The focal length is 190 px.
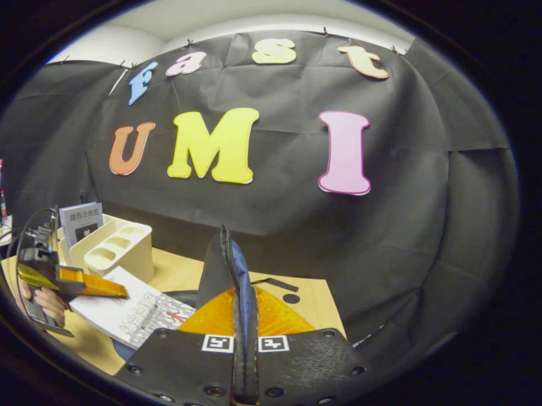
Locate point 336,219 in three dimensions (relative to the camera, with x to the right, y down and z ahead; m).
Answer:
(0.212, 0.059, 0.548)

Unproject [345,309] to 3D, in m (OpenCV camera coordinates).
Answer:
(0.314, 0.467, 0.547)

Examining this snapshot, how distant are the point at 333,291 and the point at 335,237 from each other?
25.1 cm

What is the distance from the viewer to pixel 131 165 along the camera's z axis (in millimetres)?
648

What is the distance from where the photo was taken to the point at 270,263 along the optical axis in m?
0.621

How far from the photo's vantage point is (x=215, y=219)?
0.607 meters

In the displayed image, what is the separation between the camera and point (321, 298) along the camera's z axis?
511 mm

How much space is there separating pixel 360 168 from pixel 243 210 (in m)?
0.406

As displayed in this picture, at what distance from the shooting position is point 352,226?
542 mm

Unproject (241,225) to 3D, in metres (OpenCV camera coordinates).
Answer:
(-0.099, 0.088, 0.597)

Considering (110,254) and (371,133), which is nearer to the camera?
(110,254)

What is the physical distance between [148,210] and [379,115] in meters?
0.992

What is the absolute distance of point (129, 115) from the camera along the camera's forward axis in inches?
25.46

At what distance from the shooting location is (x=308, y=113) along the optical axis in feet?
1.788

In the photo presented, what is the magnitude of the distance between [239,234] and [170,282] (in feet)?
1.004

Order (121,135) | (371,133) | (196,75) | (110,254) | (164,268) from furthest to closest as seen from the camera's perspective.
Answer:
(121,135)
(196,75)
(164,268)
(371,133)
(110,254)

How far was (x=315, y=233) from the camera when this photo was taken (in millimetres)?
572

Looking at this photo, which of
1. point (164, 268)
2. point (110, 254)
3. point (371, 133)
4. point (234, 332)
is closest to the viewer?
point (234, 332)

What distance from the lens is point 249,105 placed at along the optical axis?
578mm

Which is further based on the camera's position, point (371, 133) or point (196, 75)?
point (196, 75)

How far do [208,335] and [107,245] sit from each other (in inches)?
19.90

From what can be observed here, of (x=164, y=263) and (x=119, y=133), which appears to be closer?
(x=164, y=263)

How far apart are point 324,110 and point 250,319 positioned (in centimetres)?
66.0
